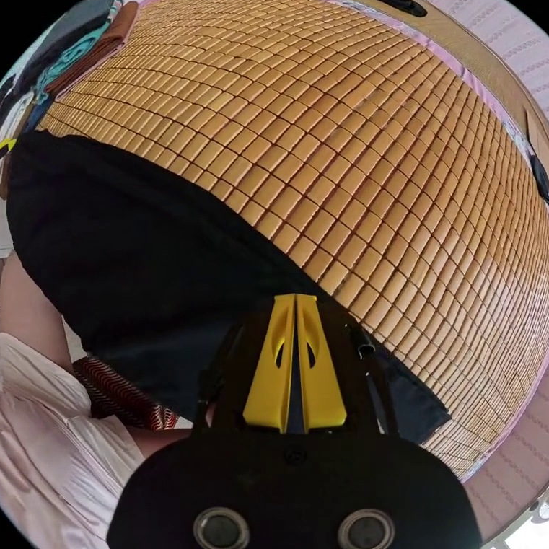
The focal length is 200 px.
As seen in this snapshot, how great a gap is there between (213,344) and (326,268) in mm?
145

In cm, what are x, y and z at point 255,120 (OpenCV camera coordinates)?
(-2.6, -17.8, 19.8)

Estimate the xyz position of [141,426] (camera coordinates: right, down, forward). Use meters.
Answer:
(-0.321, 0.330, 0.324)

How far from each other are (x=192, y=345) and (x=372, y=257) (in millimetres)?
216

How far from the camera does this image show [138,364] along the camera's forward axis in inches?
8.09

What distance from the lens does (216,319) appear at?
208 millimetres

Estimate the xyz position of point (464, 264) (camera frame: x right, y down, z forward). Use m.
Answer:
(0.256, -0.022, 0.199)

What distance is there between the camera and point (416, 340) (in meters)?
0.201

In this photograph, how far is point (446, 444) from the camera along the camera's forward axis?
0.220m

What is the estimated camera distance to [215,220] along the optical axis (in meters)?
0.201

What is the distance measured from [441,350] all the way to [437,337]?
0.077ft

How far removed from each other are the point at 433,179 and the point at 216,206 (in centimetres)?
26.0

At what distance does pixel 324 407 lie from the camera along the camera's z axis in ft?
0.182

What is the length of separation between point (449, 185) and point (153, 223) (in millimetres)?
366

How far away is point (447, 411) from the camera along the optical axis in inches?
8.26

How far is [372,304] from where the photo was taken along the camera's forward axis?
0.199 meters

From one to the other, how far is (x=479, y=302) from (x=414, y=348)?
0.144 m

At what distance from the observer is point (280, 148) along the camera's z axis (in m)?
0.200
